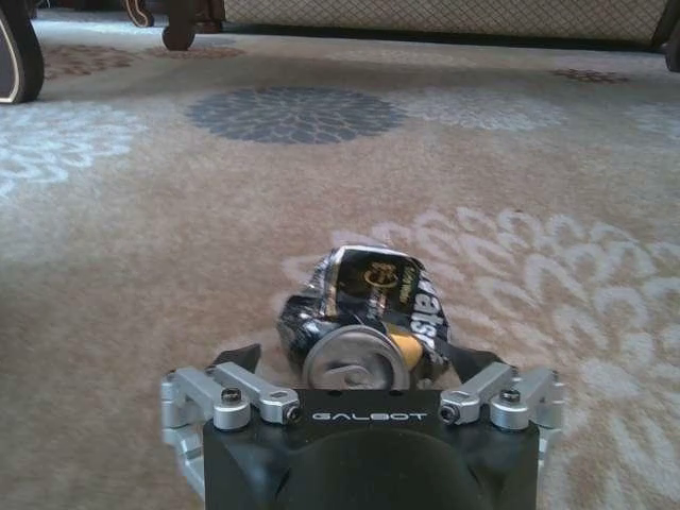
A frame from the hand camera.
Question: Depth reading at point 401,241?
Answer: approx. 35.9 centimetres

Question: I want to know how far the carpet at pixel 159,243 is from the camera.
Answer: approx. 34.6 centimetres

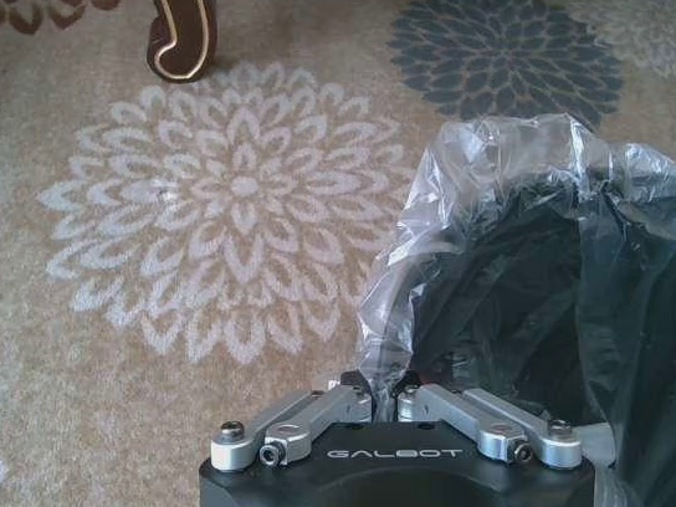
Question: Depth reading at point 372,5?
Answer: approx. 80.3 centimetres

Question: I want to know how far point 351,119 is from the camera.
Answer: approx. 66.9 centimetres

